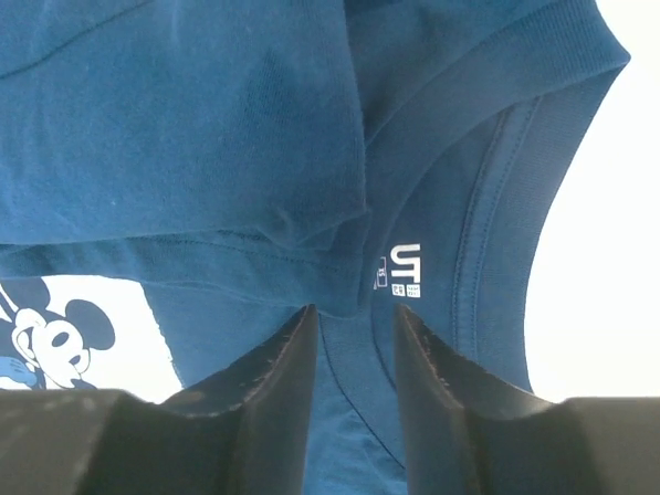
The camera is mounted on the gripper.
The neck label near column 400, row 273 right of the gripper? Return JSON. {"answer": true}
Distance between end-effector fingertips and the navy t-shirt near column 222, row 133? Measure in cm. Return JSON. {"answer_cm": 7.5}
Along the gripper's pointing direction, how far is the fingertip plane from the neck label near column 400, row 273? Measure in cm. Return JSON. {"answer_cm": 2.2}
